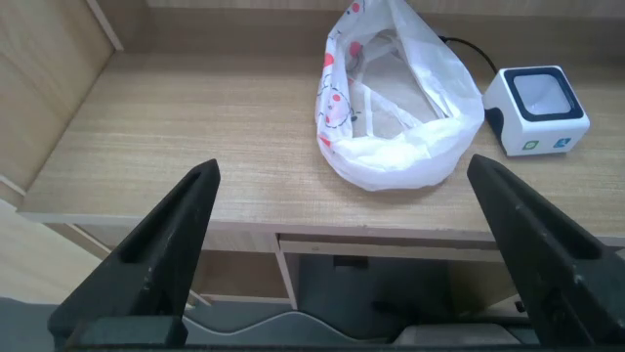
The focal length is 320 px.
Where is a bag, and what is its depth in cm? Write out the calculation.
Position in the image: (400, 109)
Edges: (327, 40), (450, 171)
Size in pixels = √((450 − 327)² + (171 − 40)²) = 180 px
Actual size ≈ 25.4 cm
Distance = focal length × actual size ÷ size in pixels = 320 × 25.4 ÷ 180 = 45.2 cm
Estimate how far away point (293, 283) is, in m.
0.803
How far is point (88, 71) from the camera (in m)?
0.508
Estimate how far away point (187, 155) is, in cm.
44.0
